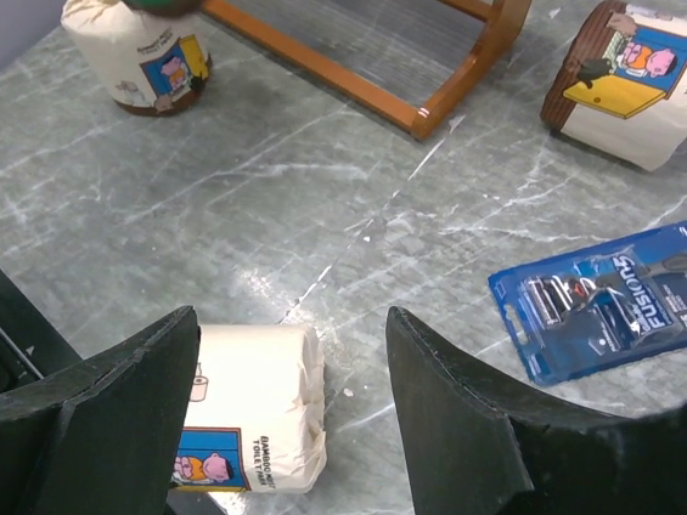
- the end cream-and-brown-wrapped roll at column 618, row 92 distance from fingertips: 15.1 inches.
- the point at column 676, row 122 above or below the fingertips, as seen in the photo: Above.
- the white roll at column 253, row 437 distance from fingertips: 6.8 inches.
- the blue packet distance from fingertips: 13.5 inches.
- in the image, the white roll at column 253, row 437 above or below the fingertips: Below.
